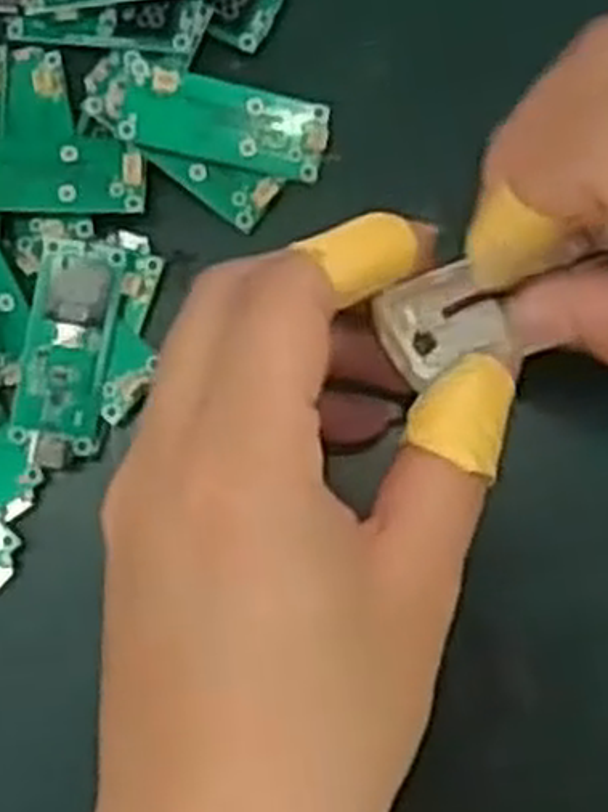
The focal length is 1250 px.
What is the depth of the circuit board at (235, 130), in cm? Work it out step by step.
Opposite edges: (122, 103), (326, 150)
Actual span ≈ 4.8 cm
Span in the image = √((326 − 122)² + (150 − 103)²) = 209 px
Depth = focal length × actual span ÷ span in the image = 1250 × 4.8 ÷ 209 = 28.7 cm
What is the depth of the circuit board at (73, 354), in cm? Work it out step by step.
Opposite edges: (79, 240), (47, 468)
Actual span ≈ 5.2 cm
Span in the image = √((79 − 47)² + (468 − 240)²) = 230 px
Depth = focal length × actual span ÷ span in the image = 1250 × 5.2 ÷ 230 = 28.3 cm
